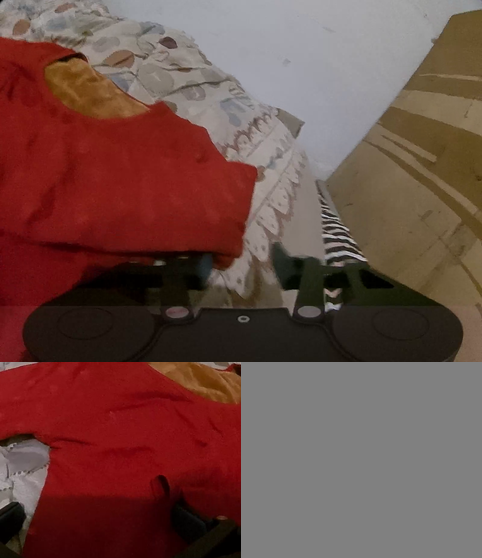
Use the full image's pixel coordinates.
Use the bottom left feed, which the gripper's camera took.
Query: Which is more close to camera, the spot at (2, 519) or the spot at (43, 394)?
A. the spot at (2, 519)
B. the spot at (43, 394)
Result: A
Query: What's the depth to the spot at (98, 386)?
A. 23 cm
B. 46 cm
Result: A
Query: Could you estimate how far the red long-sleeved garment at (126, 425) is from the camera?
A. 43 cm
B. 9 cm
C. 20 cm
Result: C
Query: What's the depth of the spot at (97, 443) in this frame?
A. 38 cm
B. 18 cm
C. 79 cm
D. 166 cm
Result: B
